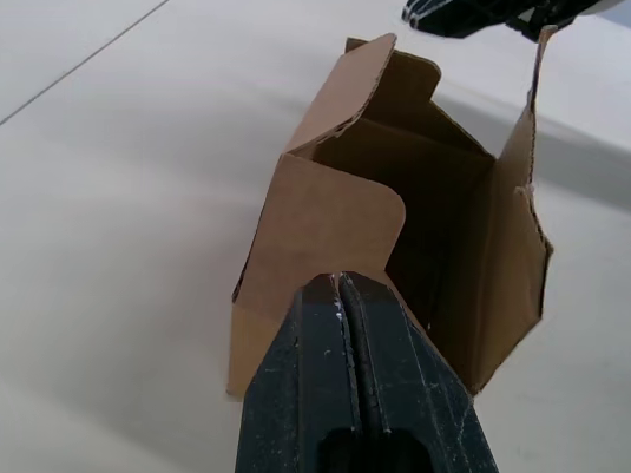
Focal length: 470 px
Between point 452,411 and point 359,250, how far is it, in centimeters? 5.1 cm.
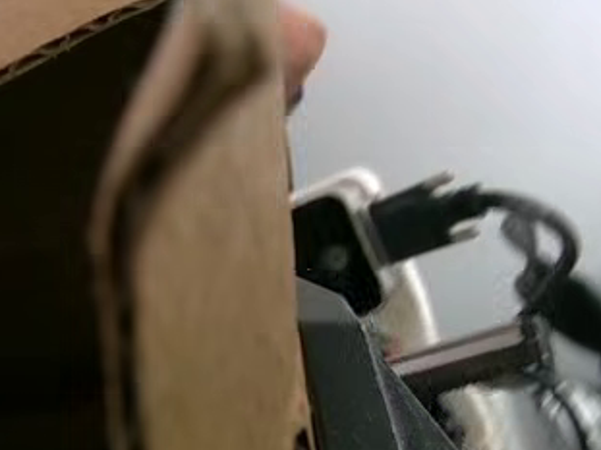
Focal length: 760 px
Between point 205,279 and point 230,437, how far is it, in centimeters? 1.2 cm.
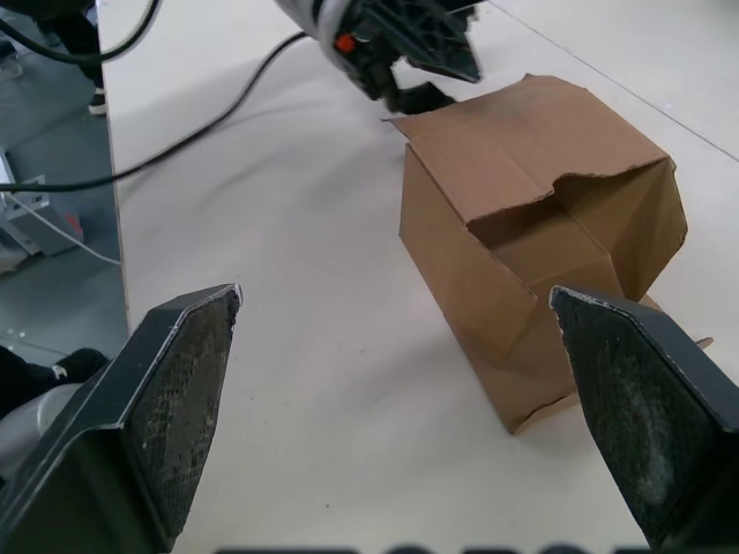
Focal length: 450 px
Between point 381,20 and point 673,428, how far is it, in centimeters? 20.5 cm.
